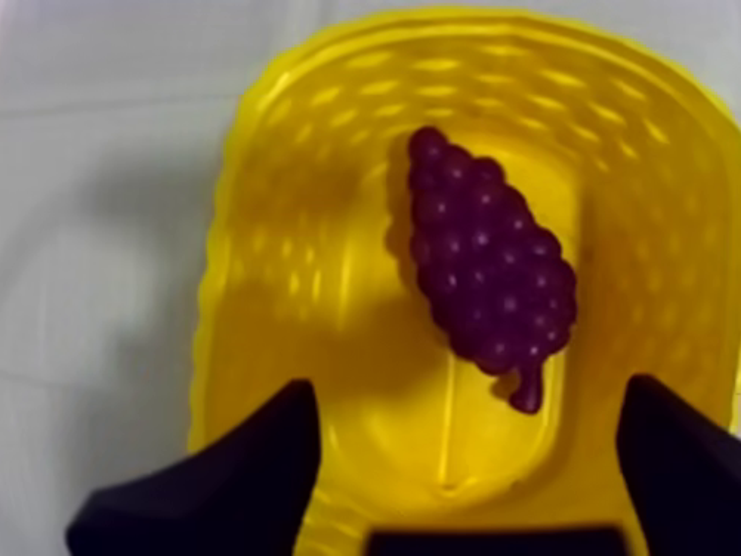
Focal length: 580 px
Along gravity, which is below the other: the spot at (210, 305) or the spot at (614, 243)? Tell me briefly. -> The one that's lower is the spot at (614, 243).
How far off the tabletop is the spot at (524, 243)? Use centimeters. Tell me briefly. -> Measured up from the tabletop, the spot at (524, 243) is at 4.2 cm.
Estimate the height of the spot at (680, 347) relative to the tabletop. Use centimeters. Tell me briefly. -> Measured up from the tabletop, the spot at (680, 347) is at 7.5 cm.
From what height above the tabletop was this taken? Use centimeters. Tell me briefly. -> The camera is 29.9 cm above the tabletop.
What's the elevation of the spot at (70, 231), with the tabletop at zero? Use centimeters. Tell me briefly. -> Relative to the tabletop, the height of the spot at (70, 231) is 0.0 cm.
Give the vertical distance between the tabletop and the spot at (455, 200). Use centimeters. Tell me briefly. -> Relative to the tabletop, the height of the spot at (455, 200) is 4.2 cm.
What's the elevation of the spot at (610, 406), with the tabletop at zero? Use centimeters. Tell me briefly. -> Measured up from the tabletop, the spot at (610, 406) is at 2.8 cm.
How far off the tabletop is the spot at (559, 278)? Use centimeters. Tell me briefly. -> The spot at (559, 278) is 3.7 cm above the tabletop.
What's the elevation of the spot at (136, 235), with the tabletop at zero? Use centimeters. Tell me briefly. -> The spot at (136, 235) is 0.0 cm above the tabletop.
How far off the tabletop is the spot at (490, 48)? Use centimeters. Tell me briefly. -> The spot at (490, 48) is 8.8 cm above the tabletop.
